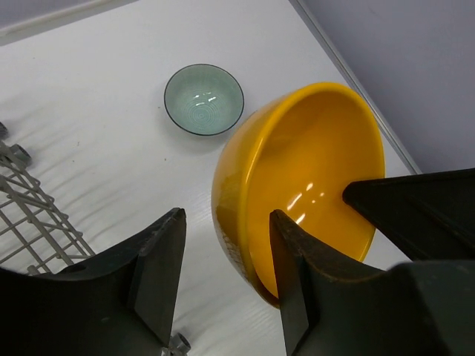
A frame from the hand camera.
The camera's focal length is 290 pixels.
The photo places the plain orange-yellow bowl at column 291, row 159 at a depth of 186 mm.
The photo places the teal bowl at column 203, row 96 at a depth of 450 mm.
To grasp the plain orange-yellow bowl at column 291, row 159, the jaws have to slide right.
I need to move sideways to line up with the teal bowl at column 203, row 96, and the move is 49 mm left.
